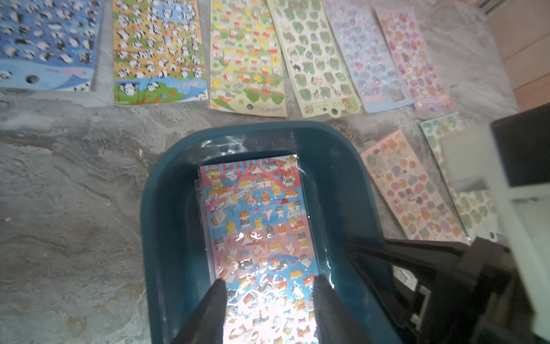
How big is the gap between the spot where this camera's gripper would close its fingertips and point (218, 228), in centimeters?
9.0

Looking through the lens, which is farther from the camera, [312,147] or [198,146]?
[312,147]

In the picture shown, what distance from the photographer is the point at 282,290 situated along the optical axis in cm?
17.7

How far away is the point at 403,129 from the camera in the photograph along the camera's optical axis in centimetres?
29.2

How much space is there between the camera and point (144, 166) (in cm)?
19.5

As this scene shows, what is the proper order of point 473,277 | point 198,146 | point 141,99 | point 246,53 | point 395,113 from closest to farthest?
1. point 473,277
2. point 198,146
3. point 141,99
4. point 246,53
5. point 395,113

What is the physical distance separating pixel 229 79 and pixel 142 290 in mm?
226

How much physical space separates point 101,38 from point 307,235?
0.297m

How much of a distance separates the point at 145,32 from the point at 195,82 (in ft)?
0.267

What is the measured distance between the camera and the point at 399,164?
0.275 m

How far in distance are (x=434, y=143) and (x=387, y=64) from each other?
0.456 feet

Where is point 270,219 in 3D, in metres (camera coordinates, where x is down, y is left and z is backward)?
(0.038, -0.001, -0.183)

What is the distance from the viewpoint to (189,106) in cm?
21.9

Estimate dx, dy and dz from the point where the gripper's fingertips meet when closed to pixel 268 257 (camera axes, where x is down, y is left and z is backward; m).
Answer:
(0.020, 0.002, -0.083)

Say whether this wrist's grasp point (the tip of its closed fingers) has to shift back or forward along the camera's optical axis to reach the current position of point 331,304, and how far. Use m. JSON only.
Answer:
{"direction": "back", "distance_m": 0.022}

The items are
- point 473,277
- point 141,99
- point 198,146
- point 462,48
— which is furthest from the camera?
point 462,48

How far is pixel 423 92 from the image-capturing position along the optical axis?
31.9 centimetres

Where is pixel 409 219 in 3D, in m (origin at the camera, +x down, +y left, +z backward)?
(0.055, -0.189, -0.260)

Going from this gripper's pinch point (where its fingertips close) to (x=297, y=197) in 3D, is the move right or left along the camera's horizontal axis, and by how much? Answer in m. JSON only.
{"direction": "right", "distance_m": 0.027}

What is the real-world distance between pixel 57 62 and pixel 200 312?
0.897ft

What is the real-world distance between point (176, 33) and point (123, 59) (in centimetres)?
6.7

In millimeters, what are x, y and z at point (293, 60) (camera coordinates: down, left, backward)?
(-151, -32, -267)

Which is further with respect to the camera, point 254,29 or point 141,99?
point 254,29

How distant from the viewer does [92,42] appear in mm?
206

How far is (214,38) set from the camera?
243 millimetres

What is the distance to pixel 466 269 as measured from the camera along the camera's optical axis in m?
0.104

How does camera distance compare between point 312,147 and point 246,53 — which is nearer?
point 312,147
